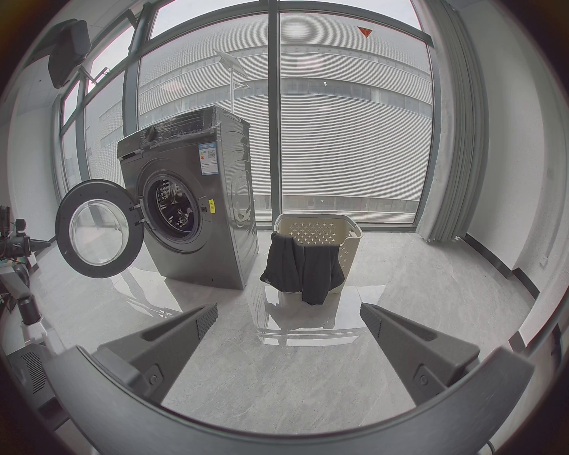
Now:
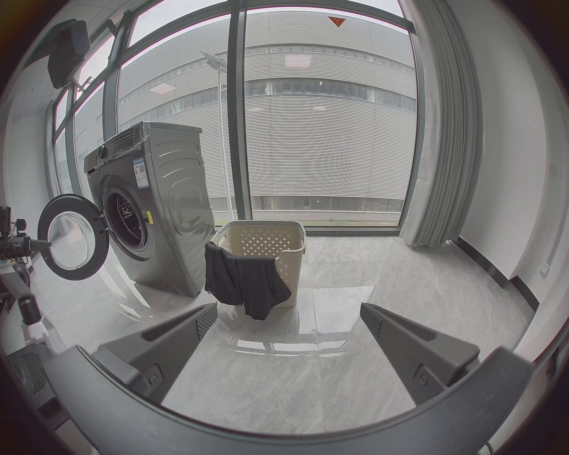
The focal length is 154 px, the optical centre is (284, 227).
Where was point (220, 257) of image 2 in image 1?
[291, 245]
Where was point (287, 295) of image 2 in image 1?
[341, 280]
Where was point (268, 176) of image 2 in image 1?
[300, 174]
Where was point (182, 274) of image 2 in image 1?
[236, 266]
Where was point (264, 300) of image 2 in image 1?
[326, 284]
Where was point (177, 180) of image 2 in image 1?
[236, 171]
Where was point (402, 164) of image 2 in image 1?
[419, 167]
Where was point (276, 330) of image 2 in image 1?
[331, 313]
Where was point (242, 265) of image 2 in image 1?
[311, 252]
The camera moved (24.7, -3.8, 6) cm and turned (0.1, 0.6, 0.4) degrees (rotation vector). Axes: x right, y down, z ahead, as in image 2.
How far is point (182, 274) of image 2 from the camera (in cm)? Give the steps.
In image 1: (236, 266)
Lens distortion: too large to triangulate
Estimated depth ≈ 61.9 cm
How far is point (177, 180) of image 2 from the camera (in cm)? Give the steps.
In image 1: (236, 171)
Lens distortion: too large to triangulate
Estimated depth ≈ 56.8 cm
